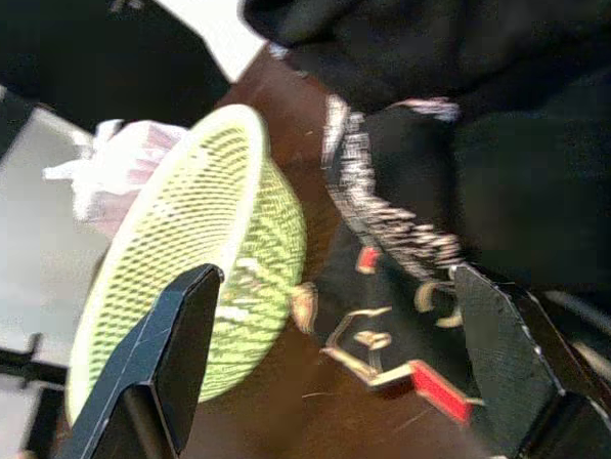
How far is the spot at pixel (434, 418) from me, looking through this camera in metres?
The distance from the camera to the spot at pixel (434, 418) comes out to 0.216 meters.

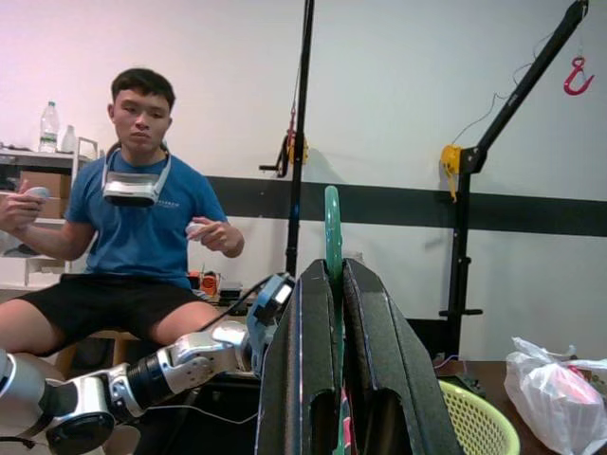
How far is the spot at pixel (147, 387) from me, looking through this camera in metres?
The distance from the camera to the spot at pixel (147, 387) comes out to 0.449 meters.

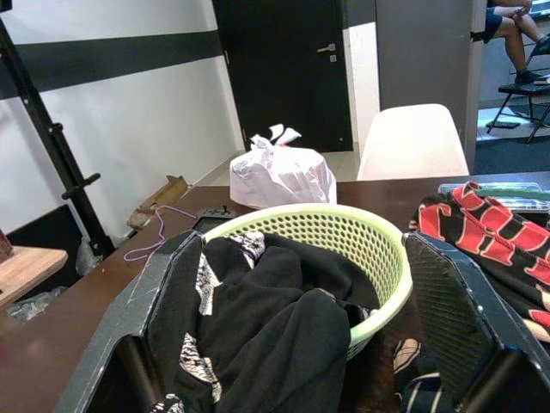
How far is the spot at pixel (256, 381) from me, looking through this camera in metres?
The distance from the camera to the spot at pixel (256, 381) comes out to 0.236 meters.

